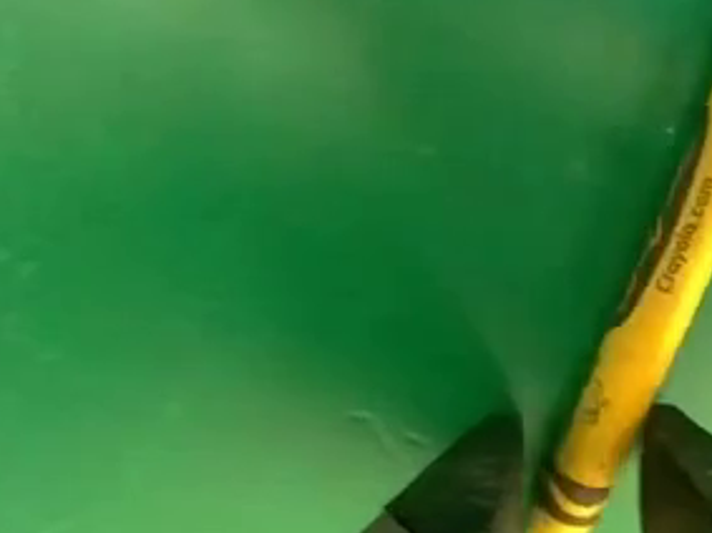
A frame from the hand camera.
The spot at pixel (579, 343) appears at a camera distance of 10 centimetres.
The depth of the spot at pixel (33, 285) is 10 centimetres.
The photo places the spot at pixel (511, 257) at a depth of 10 centimetres.
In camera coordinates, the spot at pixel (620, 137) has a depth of 9 centimetres.
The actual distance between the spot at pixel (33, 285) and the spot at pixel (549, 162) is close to 6 centimetres.
